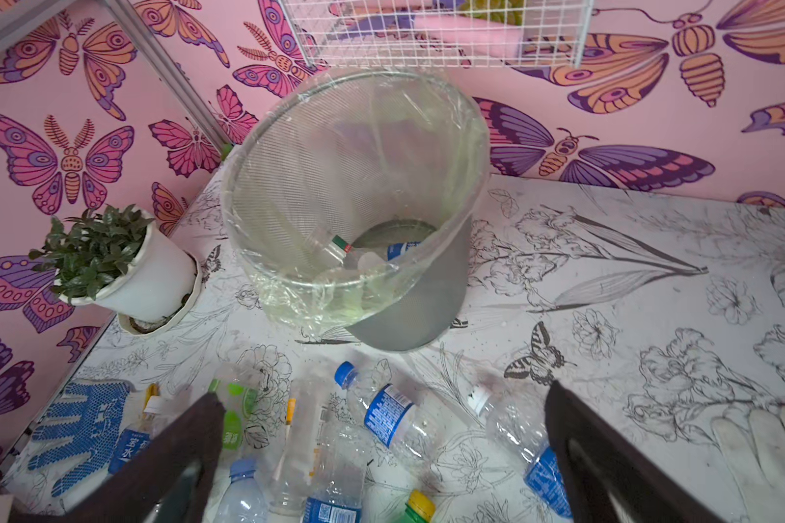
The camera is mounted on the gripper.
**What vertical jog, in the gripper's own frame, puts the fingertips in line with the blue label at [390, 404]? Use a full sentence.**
For the arm to point straight at the blue label at [390, 404], its up/down shift in the gripper frame is 277 millimetres down.

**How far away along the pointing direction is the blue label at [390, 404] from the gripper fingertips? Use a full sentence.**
The fingertips would draw even with the blue label at [390, 404] after a forward move of 208 millimetres.

